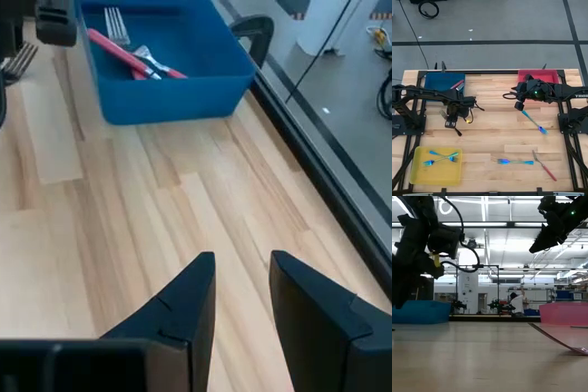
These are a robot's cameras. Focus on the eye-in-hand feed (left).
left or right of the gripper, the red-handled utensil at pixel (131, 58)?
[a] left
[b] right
[a]
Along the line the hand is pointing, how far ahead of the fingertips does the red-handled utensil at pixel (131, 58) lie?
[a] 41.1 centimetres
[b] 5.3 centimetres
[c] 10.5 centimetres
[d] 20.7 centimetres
[a]
